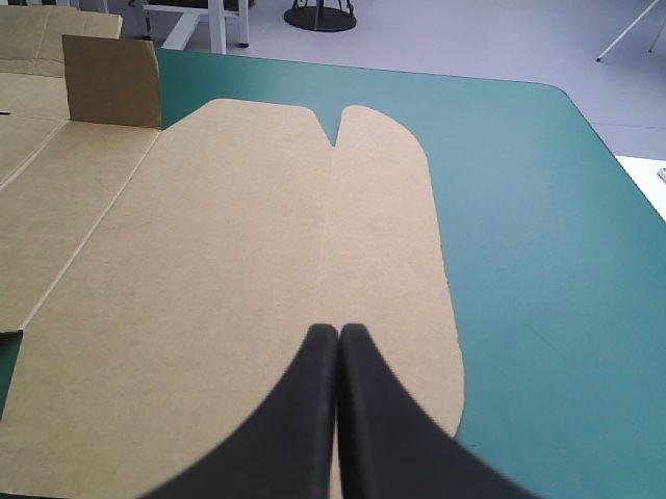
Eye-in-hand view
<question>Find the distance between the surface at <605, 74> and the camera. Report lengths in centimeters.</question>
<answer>269 centimetres</answer>
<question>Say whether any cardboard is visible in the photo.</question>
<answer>Yes, there is cardboard visible in the photo.</answer>
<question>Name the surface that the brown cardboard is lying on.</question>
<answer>a teal-green tabletop</answer>
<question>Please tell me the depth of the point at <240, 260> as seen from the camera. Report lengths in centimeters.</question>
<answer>39 centimetres</answer>
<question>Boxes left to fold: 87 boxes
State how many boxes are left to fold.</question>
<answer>There are 87 boxes left to fold.</answer>
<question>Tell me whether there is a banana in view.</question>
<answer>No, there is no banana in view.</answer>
